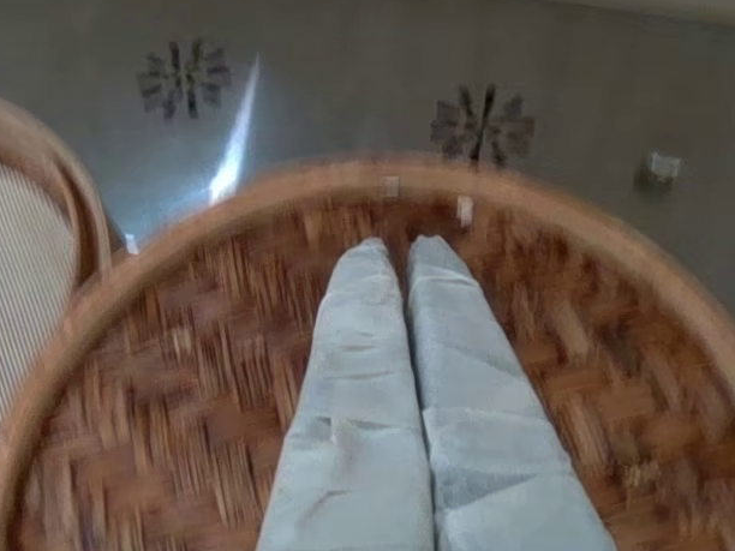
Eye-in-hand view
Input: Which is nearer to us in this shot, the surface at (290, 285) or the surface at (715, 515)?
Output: surface at (715, 515)
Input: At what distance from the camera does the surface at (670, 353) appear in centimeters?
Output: 27.0
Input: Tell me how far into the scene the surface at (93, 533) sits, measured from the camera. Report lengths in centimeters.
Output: 24.9
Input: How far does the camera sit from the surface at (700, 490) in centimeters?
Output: 24.6
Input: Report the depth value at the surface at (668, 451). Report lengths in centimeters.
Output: 25.3
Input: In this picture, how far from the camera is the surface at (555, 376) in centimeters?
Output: 26.7
